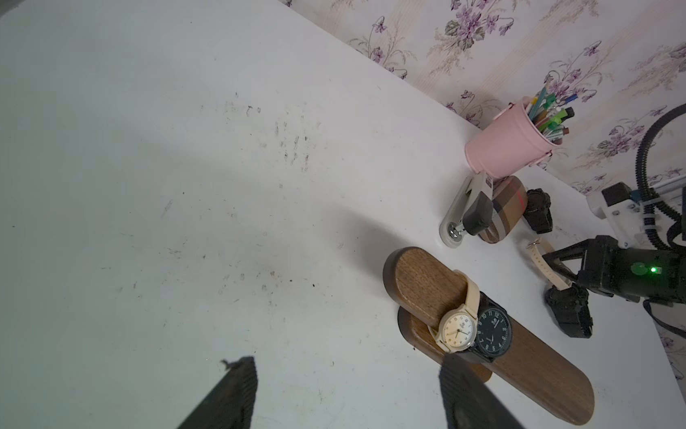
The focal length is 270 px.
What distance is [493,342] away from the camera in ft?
0.777

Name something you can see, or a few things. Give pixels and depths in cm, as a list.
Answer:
- cream watch (454,331): 22.8 cm
- dark-dialled watch (490,332): 23.8 cm
- stapler (467,214): 36.1 cm

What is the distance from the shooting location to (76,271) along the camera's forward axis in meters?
0.207

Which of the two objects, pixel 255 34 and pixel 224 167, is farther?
pixel 255 34

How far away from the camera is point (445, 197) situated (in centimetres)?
42.8

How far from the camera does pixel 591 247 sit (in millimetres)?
363

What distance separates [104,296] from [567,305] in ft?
1.810

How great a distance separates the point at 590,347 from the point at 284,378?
0.508 meters

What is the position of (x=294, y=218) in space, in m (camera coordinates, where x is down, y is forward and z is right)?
(0.004, 0.301, -0.052)

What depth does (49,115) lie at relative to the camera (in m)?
0.240

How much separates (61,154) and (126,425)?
0.205 metres

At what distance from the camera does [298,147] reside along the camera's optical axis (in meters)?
0.341

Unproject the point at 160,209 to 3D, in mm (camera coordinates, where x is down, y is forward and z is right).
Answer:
(-5, 248, -162)

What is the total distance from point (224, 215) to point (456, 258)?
0.996 ft

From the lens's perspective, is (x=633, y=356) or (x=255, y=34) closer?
(x=255, y=34)

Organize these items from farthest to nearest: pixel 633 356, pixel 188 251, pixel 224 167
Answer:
pixel 633 356 > pixel 224 167 > pixel 188 251

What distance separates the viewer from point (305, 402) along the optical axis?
0.236m

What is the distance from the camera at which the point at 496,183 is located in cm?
48.8
